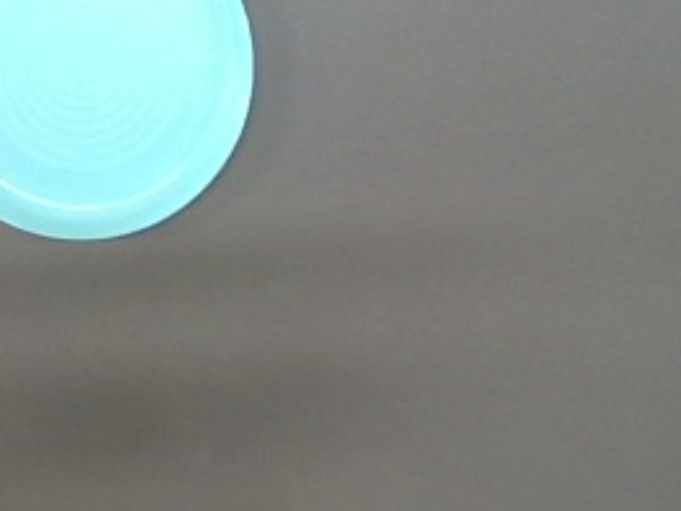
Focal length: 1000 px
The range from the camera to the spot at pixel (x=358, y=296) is 58.1 centimeters.
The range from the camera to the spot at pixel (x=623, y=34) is 57.4 centimeters.
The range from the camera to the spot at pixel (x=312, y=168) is 56.0 centimeters.
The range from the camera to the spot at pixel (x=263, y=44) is 54.0 centimeters.
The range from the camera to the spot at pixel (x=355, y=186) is 56.6 centimeters.
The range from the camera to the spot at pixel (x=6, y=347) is 55.1 centimeters.
